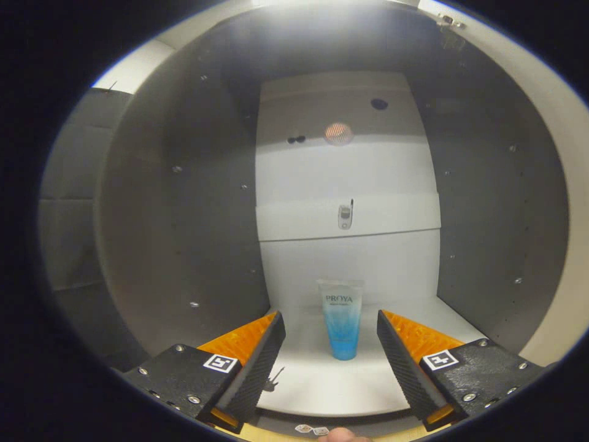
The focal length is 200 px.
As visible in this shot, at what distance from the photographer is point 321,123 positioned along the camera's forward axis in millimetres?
361

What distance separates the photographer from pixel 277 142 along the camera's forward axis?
1.244 ft

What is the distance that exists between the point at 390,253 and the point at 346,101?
14.62 inches

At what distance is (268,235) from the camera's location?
37.2 cm

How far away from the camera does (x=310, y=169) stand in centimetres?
35.9

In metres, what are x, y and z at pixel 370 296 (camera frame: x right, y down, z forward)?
(0.138, 0.163, 0.333)

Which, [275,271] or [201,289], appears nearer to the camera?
[201,289]

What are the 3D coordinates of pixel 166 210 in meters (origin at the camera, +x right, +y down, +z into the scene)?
(-0.128, -0.013, 0.170)

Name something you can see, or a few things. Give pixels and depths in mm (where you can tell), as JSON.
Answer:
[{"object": "bottom shelf", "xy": [328, 380]}, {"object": "cosmetic tube", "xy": [340, 318], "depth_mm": 180}, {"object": "open cabinet", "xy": [180, 214], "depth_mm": 191}, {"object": "white shelf", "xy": [394, 215], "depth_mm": 317}]

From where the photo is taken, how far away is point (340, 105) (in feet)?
1.163

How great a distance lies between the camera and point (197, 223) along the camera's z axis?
0.715 ft

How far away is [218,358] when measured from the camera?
0.070m

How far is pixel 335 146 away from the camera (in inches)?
13.83

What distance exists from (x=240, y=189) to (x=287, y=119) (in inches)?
8.06

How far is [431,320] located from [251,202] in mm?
387

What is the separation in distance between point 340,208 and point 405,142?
0.200 meters

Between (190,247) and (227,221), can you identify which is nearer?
(190,247)
